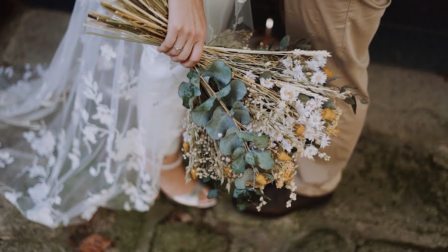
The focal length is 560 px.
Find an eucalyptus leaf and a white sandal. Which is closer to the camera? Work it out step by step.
Eucalyptus leaf: at (219, 123), depth ≈ 109.2 cm
White sandal: at (190, 196), depth ≈ 153.3 cm
Compare the depths: 109.2 < 153.3
Closer: eucalyptus leaf
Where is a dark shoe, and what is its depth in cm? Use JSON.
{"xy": [281, 202], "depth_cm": 151.8}
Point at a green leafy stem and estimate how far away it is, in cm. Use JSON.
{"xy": [227, 119], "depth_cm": 109.1}
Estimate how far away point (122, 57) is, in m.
1.35
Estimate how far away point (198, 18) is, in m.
1.10
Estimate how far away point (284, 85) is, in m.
1.10
